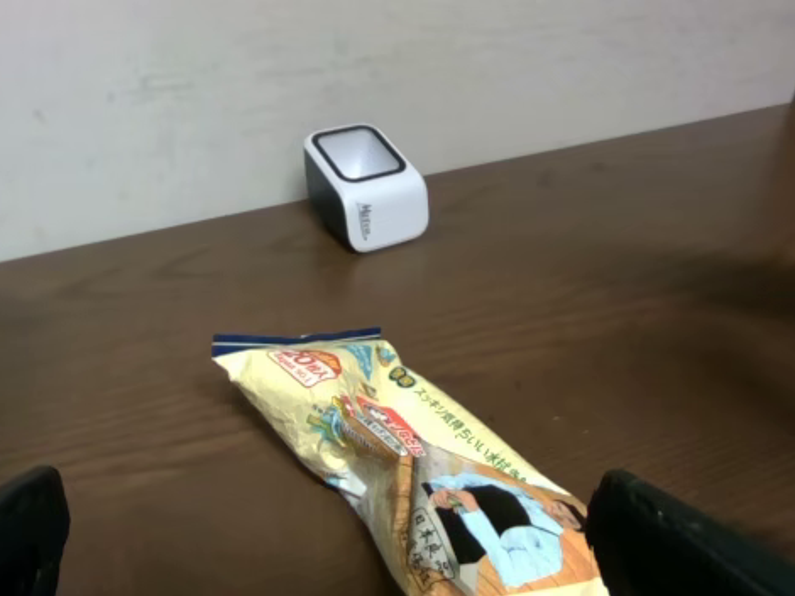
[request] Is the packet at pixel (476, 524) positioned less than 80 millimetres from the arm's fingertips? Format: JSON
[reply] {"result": false}
